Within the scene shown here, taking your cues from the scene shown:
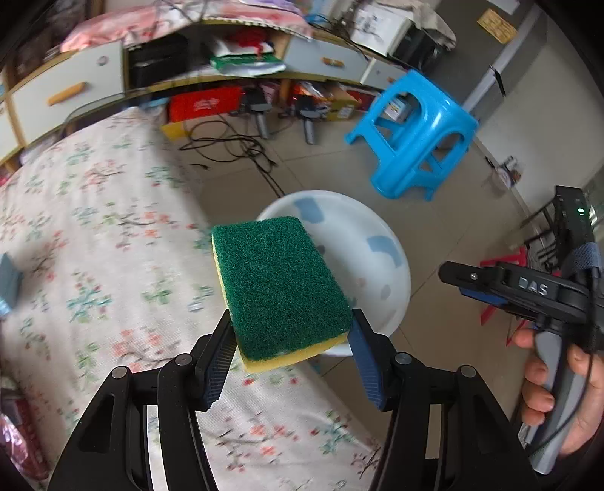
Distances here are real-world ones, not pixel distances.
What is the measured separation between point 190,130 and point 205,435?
33.39 inches

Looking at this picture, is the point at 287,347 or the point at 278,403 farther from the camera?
the point at 278,403

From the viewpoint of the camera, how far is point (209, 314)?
16.4 centimetres

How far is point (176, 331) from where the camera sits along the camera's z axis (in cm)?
15.0

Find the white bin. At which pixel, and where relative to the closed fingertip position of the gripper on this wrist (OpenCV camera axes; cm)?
(378, 242), offset (10.6, -5.0, 15.2)

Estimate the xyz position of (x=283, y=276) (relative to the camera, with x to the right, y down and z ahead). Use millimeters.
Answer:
(-6, 12, 122)

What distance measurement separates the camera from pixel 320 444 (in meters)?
0.136

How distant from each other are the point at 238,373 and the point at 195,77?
78.8 cm

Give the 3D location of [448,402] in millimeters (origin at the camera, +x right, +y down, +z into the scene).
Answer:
(53, 51, 54)

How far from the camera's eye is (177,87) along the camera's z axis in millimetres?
539

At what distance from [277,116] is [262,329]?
0.969m

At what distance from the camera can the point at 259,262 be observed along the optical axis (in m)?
0.126

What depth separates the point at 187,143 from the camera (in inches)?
25.64

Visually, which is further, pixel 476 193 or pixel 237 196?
pixel 476 193

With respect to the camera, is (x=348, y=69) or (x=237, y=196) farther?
(x=348, y=69)

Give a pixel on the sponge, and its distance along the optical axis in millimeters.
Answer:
[279, 287], 117 millimeters

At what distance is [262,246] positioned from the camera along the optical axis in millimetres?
134

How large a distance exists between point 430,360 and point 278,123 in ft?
3.364

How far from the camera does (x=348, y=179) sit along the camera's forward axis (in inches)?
32.01
